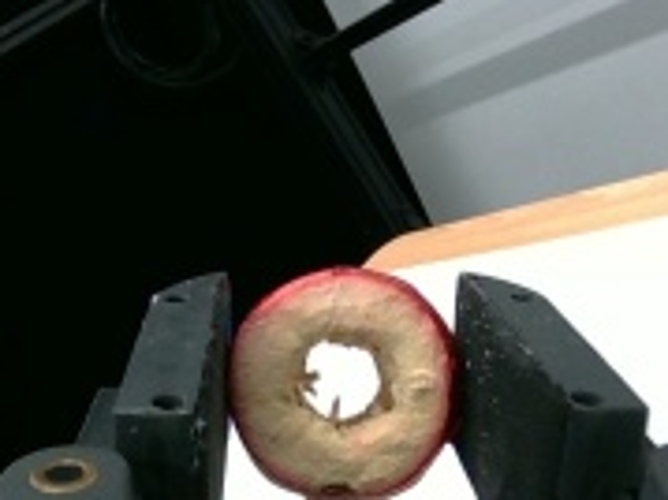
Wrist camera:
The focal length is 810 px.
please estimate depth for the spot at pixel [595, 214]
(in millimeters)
Looks like 503 mm.
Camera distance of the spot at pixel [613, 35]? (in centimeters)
Looks like 151.1 cm.
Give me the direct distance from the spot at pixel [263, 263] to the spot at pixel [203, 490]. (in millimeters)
roughly 1391 mm
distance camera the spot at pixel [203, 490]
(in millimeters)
71 mm or so.
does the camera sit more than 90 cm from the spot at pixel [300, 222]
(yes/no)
yes
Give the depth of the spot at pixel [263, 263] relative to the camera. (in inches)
Around 57.3 in.
